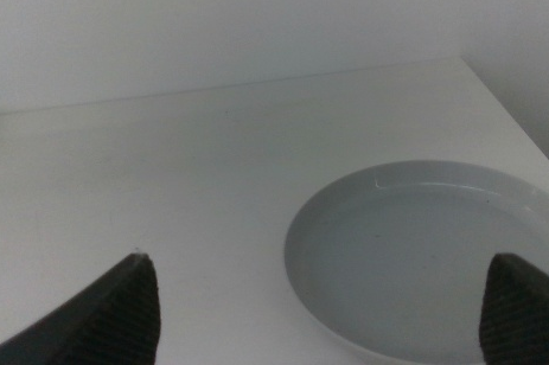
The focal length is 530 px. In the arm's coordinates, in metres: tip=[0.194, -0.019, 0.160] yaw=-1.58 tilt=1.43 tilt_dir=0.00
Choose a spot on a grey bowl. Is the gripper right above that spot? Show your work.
Grey bowl: at (440, 256)
Going straight down, the gripper lands: below the picture
Gap right in the picture ≈ 0.076 m
Gap up in the picture ≈ 0.193 m
Picture right, in the arm's axes = (cos(yaw), sin(yaw)) = (cos(-1.58), sin(-1.58)) = (-0.009, -1.000)
Picture up, in the arm's axes = (-sin(yaw), cos(yaw)) = (1.000, -0.009)
Move = gap right × picture right + gap up × picture up = 0.076 × (-0.009, -1.000) + 0.193 × (1.000, -0.009) = (0.192, -0.078) m
Target = tip + move = (0.194, -0.019) + (0.192, -0.078) = (0.386, -0.097) m
Length of the move = √(0.192² + (-0.078)²) = 0.207 m
Lined up (within 0.02 m)? 0.207 ≥ 0.02, so no
